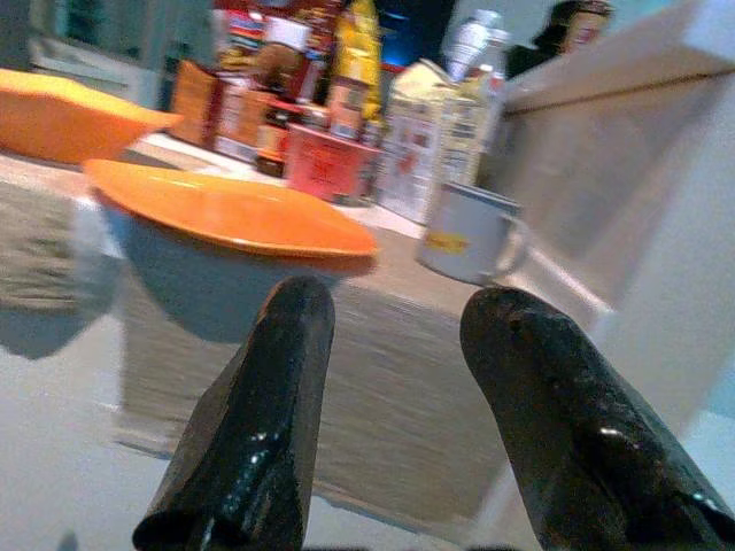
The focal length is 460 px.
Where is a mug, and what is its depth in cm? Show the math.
Location: (471, 220)
Edge pixels: (463, 280), (492, 193)
Span in pixels = sqrt((492 - 463)^2 + (280 - 193)^2) = 92 px
Actual span ≈ 7.9 cm
Depth = focal length * actual span / span in pixels = 460 * 7.9 / 92 = 39.5 cm
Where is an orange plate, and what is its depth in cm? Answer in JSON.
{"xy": [57, 119], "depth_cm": 35.8}
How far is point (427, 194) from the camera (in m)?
0.637
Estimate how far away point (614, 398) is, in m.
0.062
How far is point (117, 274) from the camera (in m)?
0.340
